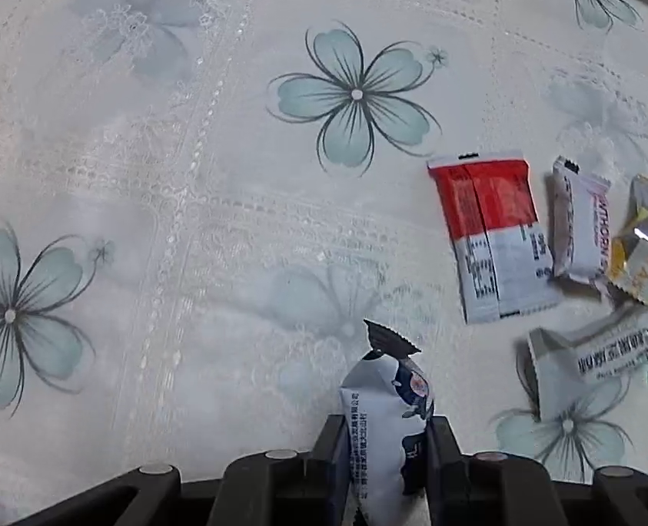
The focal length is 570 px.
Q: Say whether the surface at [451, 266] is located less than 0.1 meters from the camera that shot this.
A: No
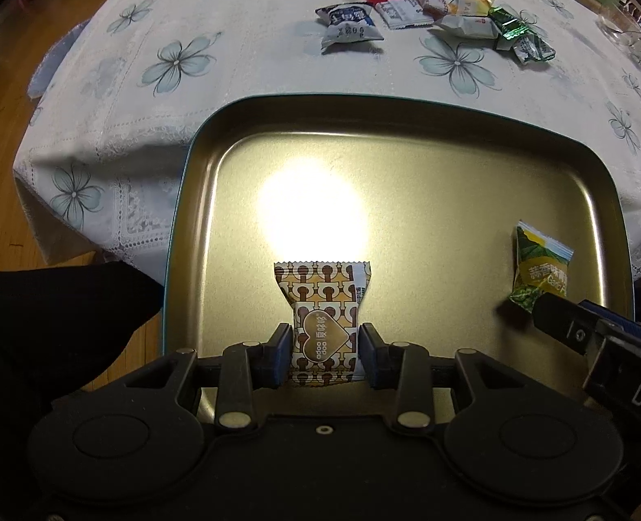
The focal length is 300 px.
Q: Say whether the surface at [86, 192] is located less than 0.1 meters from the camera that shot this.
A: No
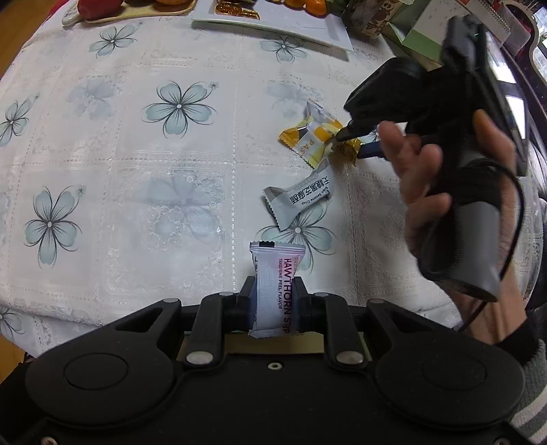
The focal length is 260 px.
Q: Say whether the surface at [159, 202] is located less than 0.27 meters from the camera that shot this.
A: Yes
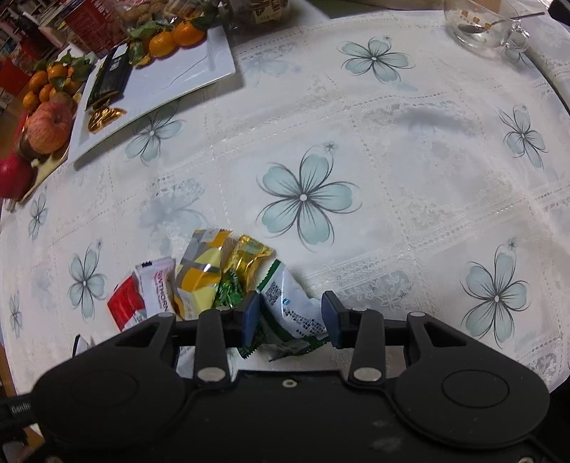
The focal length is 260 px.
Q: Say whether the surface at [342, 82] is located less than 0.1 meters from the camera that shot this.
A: No
